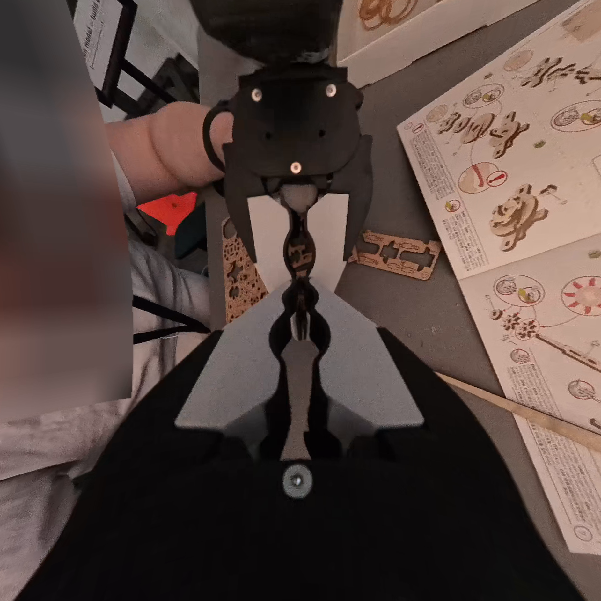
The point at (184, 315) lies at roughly 16.1 inches from the camera.
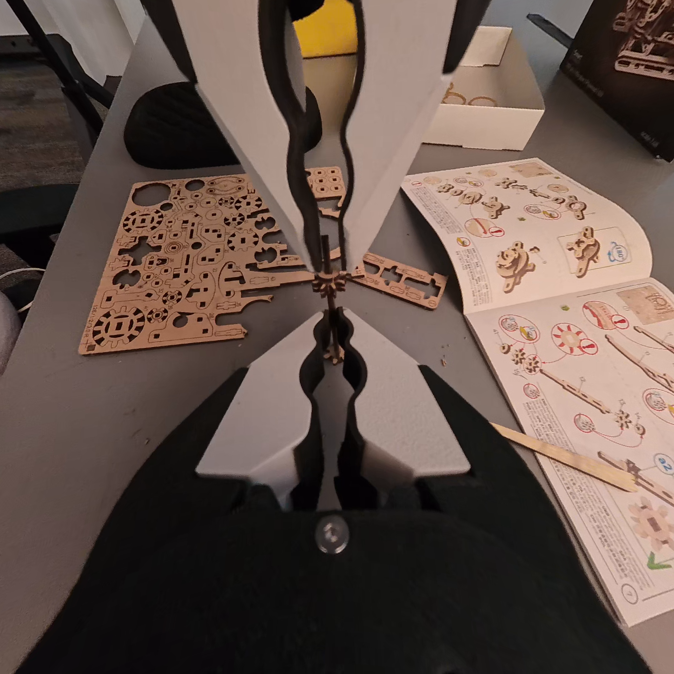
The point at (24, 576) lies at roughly 4.9 inches from the camera.
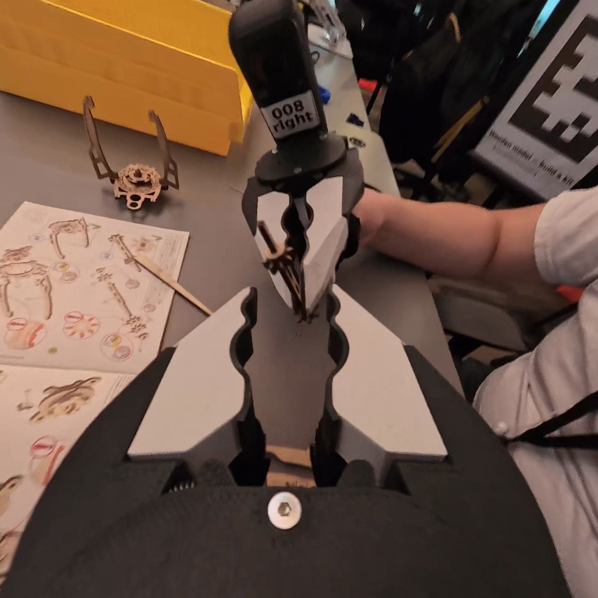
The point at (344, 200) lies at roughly 7.4 inches from the camera.
